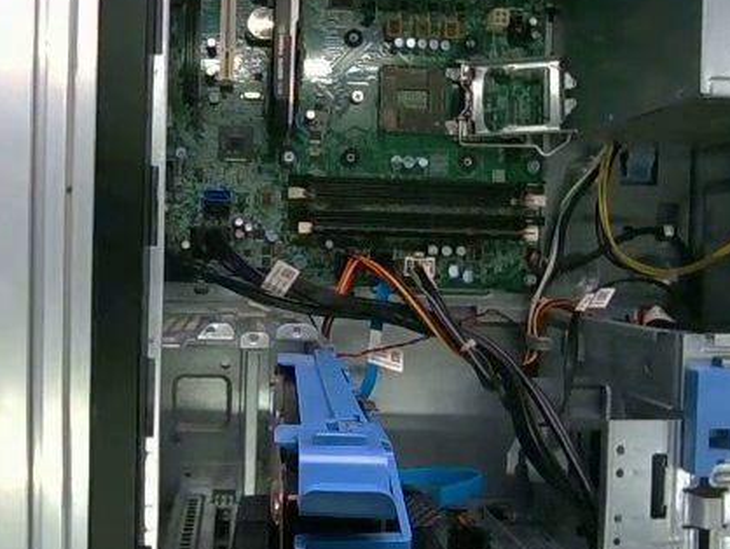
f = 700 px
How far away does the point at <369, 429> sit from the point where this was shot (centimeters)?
15.7 cm
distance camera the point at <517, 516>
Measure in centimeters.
46.8 cm
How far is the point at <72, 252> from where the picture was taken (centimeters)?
42.3 cm
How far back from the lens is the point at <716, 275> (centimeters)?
45.1 cm
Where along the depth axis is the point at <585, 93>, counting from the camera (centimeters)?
42.1 cm
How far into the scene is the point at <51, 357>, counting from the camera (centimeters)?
42.1 cm
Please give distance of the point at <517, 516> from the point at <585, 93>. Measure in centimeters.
27.0 cm
